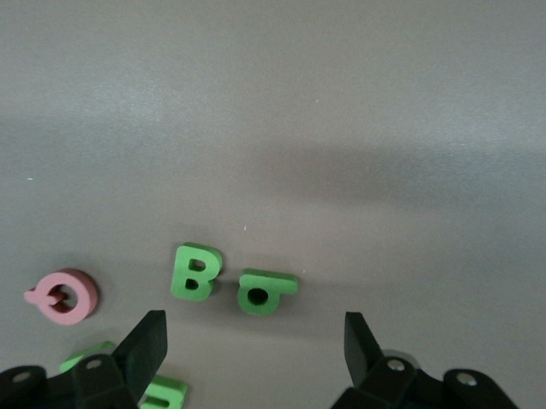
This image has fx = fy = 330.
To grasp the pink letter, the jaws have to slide left.
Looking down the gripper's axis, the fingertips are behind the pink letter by 3.4 cm.
